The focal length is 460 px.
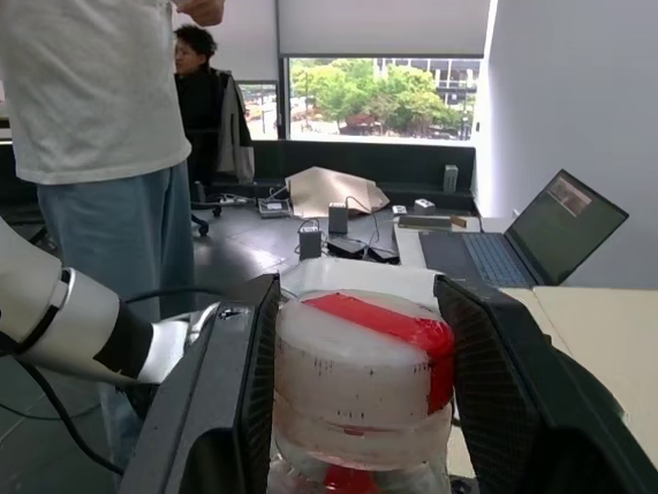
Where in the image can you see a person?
[88,107]

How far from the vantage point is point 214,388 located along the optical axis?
0.207ft

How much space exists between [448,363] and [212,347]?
4.5 cm

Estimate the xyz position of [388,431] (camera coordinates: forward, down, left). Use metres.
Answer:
(0.086, 0.035, -0.011)

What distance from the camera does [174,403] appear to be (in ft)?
0.205

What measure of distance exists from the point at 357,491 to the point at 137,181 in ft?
2.702

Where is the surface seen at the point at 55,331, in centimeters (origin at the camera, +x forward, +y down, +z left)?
(26.3, 5.0, 16.3)

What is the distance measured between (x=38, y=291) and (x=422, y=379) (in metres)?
0.257

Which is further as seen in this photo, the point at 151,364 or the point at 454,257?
the point at 454,257

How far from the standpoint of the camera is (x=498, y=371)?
72mm

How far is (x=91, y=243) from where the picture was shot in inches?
31.42

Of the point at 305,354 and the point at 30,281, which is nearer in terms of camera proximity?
the point at 305,354

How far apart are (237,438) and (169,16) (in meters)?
0.950

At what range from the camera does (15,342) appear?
252 millimetres

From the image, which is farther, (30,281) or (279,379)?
(30,281)

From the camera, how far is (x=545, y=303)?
65.5 cm

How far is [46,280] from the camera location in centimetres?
26.6

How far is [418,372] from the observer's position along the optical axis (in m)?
0.083
